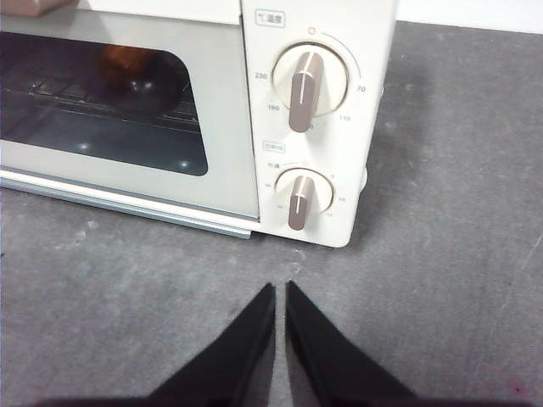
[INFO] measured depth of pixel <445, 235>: 0.310m
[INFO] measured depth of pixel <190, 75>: 0.201m
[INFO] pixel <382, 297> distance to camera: 0.274m
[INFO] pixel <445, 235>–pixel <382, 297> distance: 0.082m
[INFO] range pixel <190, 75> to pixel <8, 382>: 0.217m
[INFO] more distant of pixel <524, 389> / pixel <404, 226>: pixel <404, 226>
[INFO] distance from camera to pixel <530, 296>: 0.272m
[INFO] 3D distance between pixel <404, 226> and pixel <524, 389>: 0.135m
